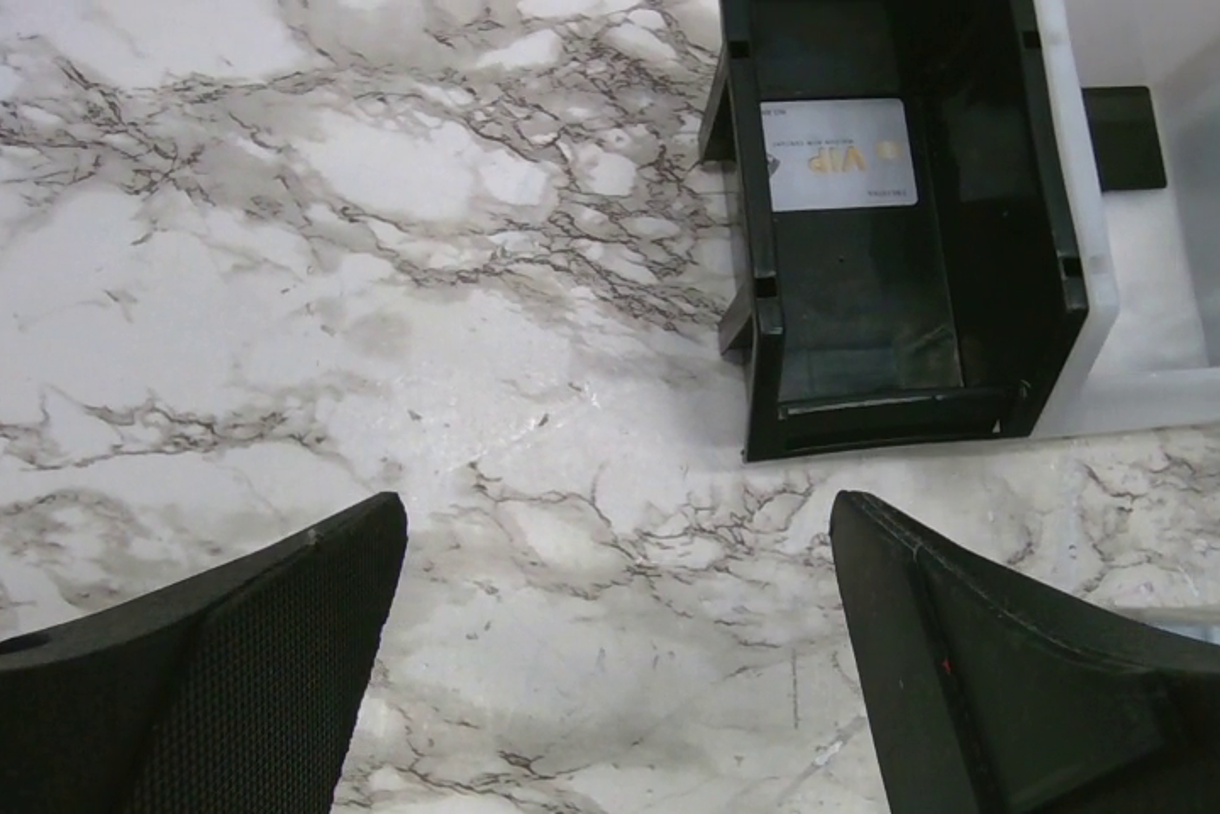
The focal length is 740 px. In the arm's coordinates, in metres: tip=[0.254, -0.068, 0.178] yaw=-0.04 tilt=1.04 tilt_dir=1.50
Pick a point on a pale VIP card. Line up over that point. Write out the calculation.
Pale VIP card: pixel (839, 148)
Where the gripper would land: (609, 524)
Error right in the image: about 0.105 m
Error up in the image: about 0.173 m
Image right, in the arm's axes = (cos(yaw), sin(yaw)) = (cos(-0.04), sin(-0.04)) = (0.999, -0.040)
Image up, in the arm's axes = (-sin(yaw), cos(yaw)) = (0.040, 0.999)
Move = error right * image right + error up * image up = 0.105 * (0.999, -0.040) + 0.173 * (0.040, 0.999) = (0.112, 0.169) m
New position = tip + move = (0.254, -0.068) + (0.112, 0.169) = (0.366, 0.101) m
Length of the move = sqrt(0.112^2 + 0.169^2) = 0.203 m
Lined up to begin with (within 0.02 m)? 0.203 >= 0.02, so no
